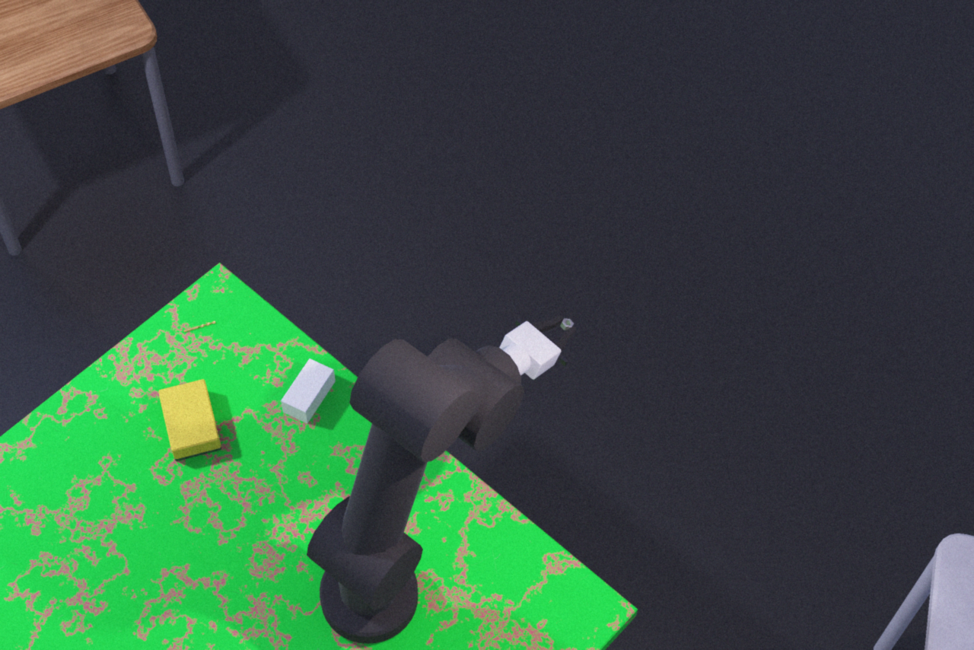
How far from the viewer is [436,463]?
229.9 cm

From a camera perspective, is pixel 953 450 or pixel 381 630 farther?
pixel 953 450

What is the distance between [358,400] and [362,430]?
48.7cm

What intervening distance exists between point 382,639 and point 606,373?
1.116 m

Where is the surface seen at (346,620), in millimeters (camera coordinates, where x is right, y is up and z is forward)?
(-197, -414, 2121)

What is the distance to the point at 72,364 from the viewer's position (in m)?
3.096

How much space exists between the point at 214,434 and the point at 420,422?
1.899ft

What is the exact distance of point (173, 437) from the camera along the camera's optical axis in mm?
2271

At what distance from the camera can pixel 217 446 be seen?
7.507ft

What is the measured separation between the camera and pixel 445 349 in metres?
2.016

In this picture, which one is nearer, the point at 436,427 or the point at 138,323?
the point at 436,427

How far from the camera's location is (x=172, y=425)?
2.282 meters

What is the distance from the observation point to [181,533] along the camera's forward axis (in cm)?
222.5

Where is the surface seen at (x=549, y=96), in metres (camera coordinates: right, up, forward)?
(0.146, 0.533, 3.525)

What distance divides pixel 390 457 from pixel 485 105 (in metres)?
1.767

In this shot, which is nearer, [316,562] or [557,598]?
[316,562]

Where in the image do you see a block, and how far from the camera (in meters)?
(308, 390), 2.320 meters

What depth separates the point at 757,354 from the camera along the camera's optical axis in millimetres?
3153
